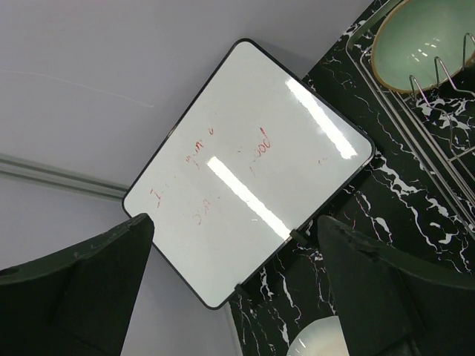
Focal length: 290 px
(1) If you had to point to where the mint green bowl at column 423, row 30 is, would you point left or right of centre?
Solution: right
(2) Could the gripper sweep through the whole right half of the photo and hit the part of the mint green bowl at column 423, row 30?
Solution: yes
